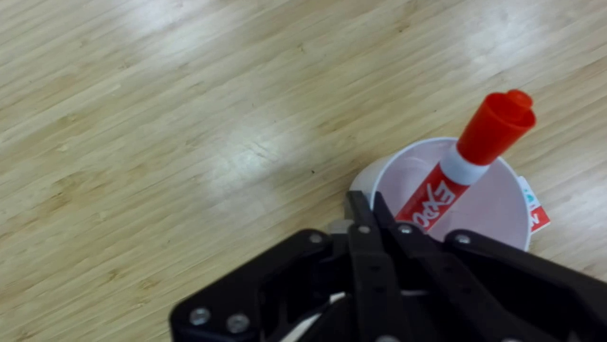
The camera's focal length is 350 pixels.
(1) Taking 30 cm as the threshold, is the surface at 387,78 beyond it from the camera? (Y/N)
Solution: N
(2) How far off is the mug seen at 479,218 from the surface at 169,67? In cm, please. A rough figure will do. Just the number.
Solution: 22
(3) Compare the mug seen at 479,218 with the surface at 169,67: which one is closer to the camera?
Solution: mug seen at 479,218
